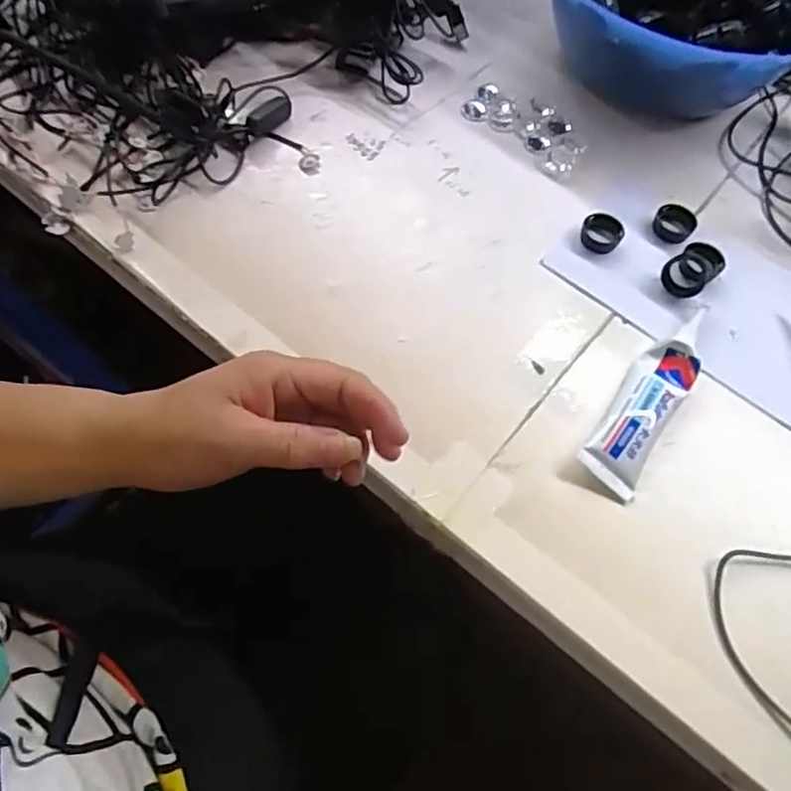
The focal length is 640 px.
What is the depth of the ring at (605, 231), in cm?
45.4
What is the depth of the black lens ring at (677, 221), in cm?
46.4
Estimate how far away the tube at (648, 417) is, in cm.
38.9
